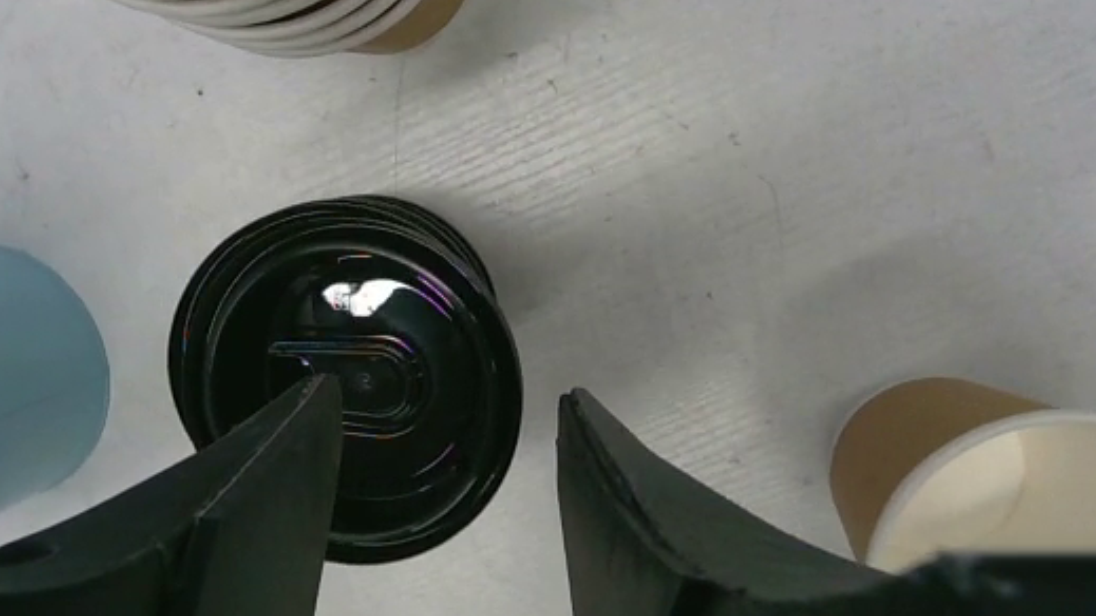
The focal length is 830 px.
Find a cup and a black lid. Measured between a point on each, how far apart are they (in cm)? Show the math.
Cup: pixel (1033, 456), depth: about 27.7 cm
Black lid: pixel (362, 287), depth: about 22.0 cm
Offset across the image: about 22.5 cm
Depth offset = 27.7 - 22.0 = 5.7 cm
Straight-line distance = sqrt(offset across the image^2 + depth offset^2) = sqrt(22.5^2 + 5.7^2) = 23.2 cm
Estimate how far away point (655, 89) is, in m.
0.279
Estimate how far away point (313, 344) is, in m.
0.225
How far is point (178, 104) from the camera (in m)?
0.306
